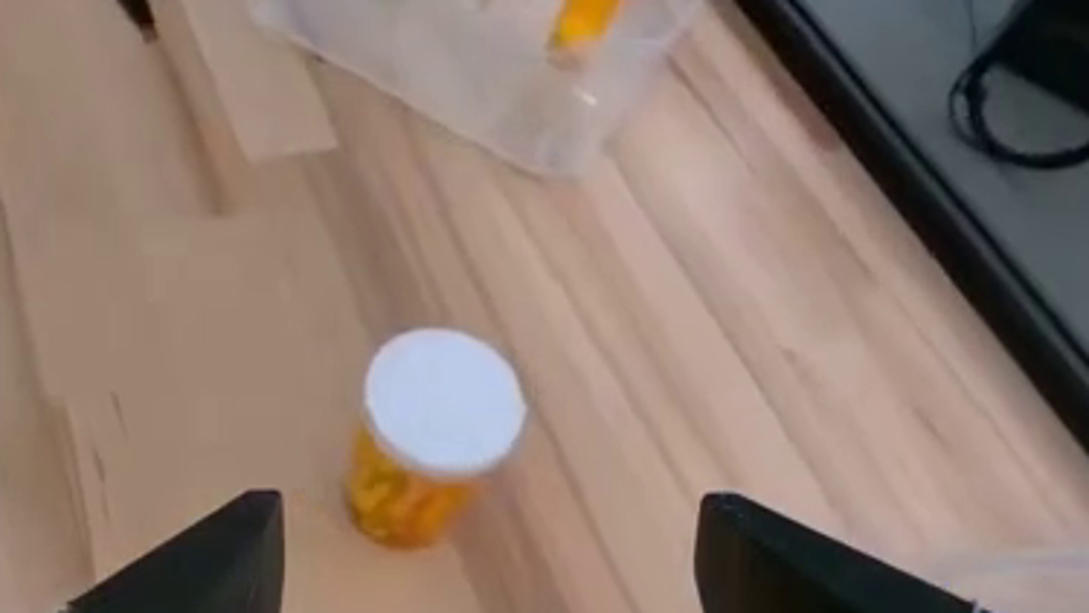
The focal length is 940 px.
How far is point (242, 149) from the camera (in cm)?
38.2
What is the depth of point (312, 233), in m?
0.37
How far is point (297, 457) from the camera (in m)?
0.31
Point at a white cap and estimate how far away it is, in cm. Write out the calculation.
Location: (442, 399)
Edge pixels: (369, 368), (515, 440)
Span in the image = sqrt((515 - 369)^2 + (440 - 368)^2) = 163 px
Actual span: about 4.5 cm
Distance from the camera = focal length * actual span / span in the image = 940 * 4.5 / 163 = 26.0 cm
